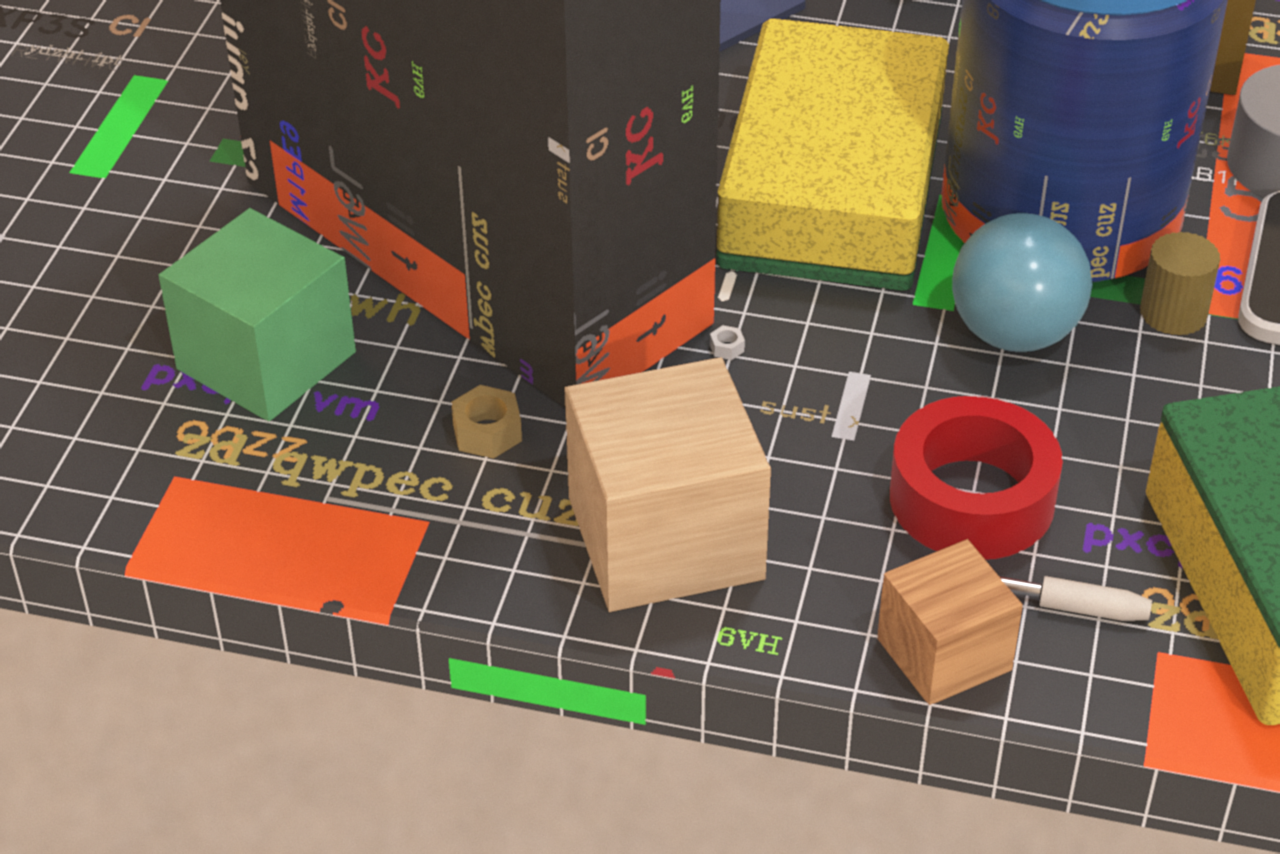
Find the depth of the nut at column 727, row 337.
75.6 centimetres.
Quick check: how far is the plug at column 1084, row 598 from the ball at column 1021, row 282?
10.7 centimetres.
What's the camera depth reading for the plug at column 1084, row 598?
67.0 centimetres.
